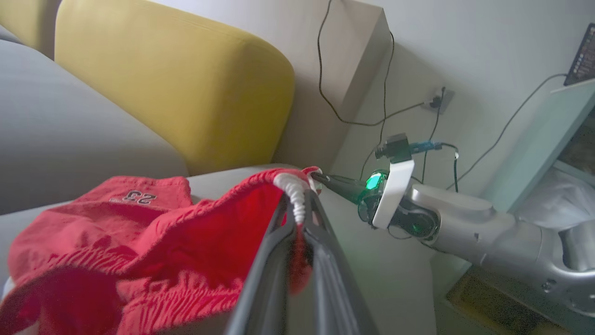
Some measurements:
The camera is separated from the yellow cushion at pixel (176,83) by 606 mm.
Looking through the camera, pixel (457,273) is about 689 mm away.
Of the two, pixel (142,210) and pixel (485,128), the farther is pixel (485,128).
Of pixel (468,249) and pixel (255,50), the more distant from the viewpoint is pixel (255,50).
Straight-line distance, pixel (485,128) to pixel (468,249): 759 mm.
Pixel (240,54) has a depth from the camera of 568 mm.
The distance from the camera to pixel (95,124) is 509 mm.
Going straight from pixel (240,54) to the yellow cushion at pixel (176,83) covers 195 mm.
